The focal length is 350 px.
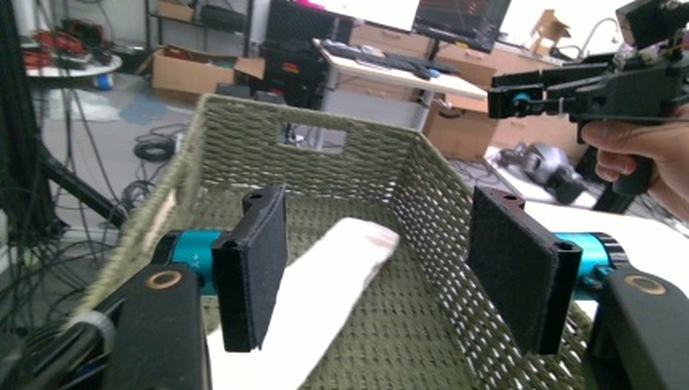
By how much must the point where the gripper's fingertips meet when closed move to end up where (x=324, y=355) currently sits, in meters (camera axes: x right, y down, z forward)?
(-0.025, 0.116, 0.158)

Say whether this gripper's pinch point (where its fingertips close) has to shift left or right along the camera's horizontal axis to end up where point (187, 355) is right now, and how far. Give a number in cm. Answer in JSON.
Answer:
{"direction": "left", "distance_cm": 3.2}

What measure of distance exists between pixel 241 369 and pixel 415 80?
5.080 feet

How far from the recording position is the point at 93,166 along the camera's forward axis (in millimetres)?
1577

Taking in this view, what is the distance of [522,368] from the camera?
0.783 ft

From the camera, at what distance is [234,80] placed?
2.375 m

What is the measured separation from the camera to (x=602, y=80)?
0.252 meters

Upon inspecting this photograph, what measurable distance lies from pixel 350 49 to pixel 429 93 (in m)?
0.591

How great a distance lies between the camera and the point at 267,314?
0.270ft

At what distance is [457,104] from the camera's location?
7.878ft

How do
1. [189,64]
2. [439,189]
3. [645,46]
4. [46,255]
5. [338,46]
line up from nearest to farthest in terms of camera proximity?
[645,46]
[439,189]
[46,255]
[338,46]
[189,64]

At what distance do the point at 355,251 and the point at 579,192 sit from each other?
2488mm

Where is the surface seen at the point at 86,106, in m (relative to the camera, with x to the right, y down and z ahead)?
(-1.514, -0.522, 2.054)

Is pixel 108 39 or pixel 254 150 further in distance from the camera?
pixel 108 39

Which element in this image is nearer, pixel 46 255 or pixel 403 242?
pixel 403 242

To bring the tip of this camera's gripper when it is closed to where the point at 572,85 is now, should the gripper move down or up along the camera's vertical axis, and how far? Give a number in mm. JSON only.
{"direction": "up", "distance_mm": 92}

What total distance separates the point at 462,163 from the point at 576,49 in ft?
4.790

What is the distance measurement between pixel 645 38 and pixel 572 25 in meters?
3.300

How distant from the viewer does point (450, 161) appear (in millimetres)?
2641

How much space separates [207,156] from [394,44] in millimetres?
2295

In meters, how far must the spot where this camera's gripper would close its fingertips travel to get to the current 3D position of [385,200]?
0.381

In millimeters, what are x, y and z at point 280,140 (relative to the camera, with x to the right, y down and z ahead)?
(-78, -66, 428)

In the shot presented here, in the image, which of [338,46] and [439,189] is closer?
[439,189]

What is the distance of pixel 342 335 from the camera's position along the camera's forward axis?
0.291 m

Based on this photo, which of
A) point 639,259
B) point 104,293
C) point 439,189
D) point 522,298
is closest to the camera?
point 522,298

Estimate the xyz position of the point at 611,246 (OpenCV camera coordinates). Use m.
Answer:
(0.058, 0.011, 0.076)

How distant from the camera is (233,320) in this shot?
7.2 cm
